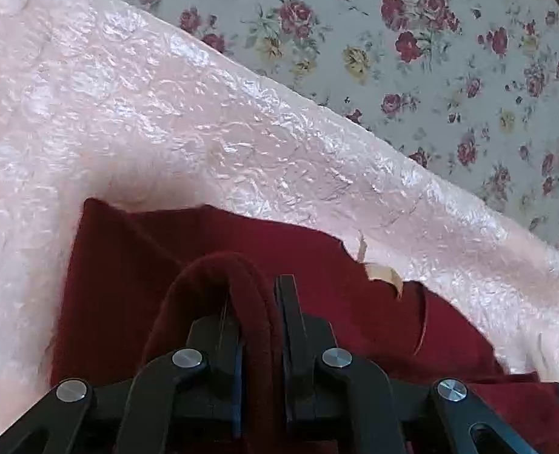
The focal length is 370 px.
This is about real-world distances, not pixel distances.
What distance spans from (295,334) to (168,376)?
0.036 metres

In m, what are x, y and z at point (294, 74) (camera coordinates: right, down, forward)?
(0.012, -0.111, 0.259)

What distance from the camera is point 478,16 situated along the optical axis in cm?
25.3

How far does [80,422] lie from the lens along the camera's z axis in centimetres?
6.3

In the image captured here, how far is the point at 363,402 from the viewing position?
0.234ft

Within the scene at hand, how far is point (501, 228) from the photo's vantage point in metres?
0.330

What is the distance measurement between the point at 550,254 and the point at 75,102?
0.506m

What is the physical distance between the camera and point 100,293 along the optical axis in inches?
6.23

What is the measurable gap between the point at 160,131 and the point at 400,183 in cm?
18.2

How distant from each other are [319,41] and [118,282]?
21.5cm

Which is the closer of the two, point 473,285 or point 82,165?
point 82,165

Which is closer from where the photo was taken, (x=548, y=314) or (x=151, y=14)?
(x=151, y=14)

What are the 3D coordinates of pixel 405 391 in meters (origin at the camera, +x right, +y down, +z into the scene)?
(0.031, 0.040, 0.082)

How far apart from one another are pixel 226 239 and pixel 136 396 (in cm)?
16.9

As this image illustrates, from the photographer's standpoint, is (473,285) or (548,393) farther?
(473,285)

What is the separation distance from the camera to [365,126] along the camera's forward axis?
0.285m

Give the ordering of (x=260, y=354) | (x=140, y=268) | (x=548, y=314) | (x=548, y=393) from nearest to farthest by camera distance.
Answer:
(x=260, y=354), (x=140, y=268), (x=548, y=393), (x=548, y=314)

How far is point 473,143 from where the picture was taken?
0.314m

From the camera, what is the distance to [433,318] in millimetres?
311

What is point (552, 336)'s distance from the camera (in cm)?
46.2

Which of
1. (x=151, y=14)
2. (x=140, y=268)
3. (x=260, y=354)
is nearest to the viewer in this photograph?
(x=260, y=354)

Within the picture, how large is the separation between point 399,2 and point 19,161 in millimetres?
294

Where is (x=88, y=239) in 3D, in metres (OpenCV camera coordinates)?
(-0.094, 0.007, 0.168)
